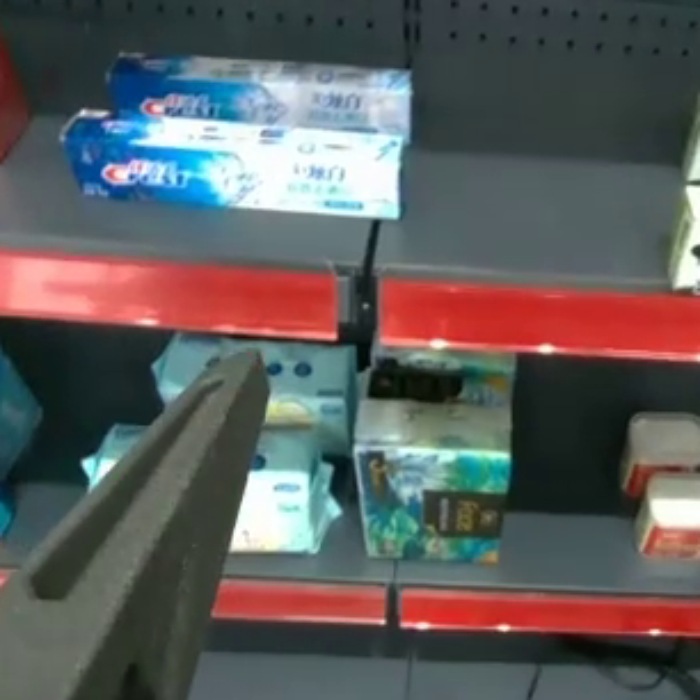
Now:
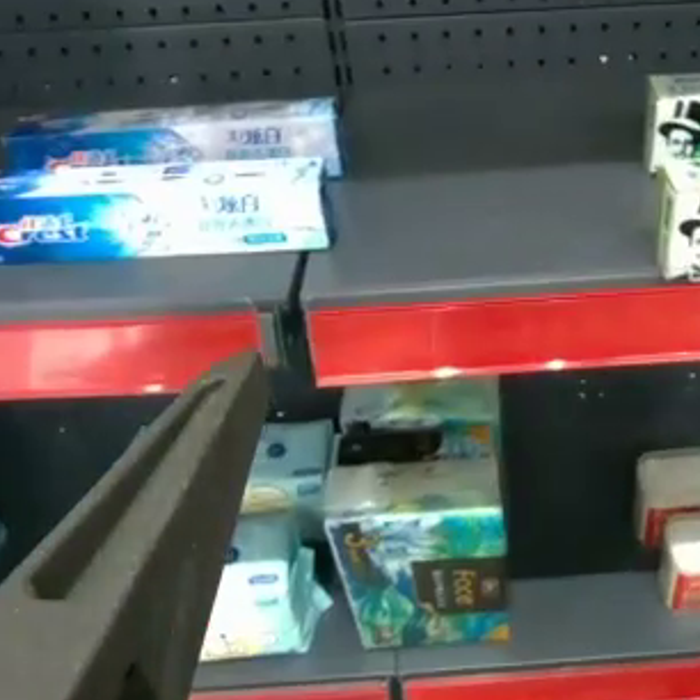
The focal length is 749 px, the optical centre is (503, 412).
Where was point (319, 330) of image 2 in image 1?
[387, 297]
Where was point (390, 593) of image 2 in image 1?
[399, 513]
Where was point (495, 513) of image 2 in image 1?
[503, 457]
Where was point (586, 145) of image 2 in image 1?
[632, 142]
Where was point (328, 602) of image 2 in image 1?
[338, 512]
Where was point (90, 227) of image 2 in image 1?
[190, 176]
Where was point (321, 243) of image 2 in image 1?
[392, 214]
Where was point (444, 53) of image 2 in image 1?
[510, 27]
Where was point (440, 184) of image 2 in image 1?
[498, 166]
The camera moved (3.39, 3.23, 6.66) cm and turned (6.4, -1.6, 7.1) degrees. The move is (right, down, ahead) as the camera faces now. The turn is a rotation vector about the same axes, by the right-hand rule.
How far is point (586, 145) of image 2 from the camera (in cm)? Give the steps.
Same point in image 1: (632, 142)
Lens distortion: small
Corrected for the turn = (632, 142) rotated by (-6.4, 1.6, -7.1) degrees = (620, 218)
Shift in y = 218 − 145 = 73 px
Pixels from centre = 218 − 412 = -194 px
Depth = (focal length × move down − pixels from centre × move ahead) / shift = (749 × 3.23 − (-194) × 6.66) / 73 = (2419.27 − (-1292.04)) / 73 = 3711.31 / 73 = 50.8 cm
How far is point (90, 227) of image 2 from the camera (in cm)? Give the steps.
Same point in image 1: (190, 176)
Lens distortion: small
Corrected for the turn = (190, 176) rotated by (-6.4, 1.6, -7.1) degrees = (201, 304)
Shift in x = 201 − 90 = 111 px
Pixels from centre = 201 − 503 = -302 px
Depth = (focal length × move right − pixels from centre × move ahead) / shift = (749 × 3.39 − (-302) × 6.66) / 111 = (2539.11 − (-2011.32)) / 111 = 4550.43 / 111 = 41.0 cm
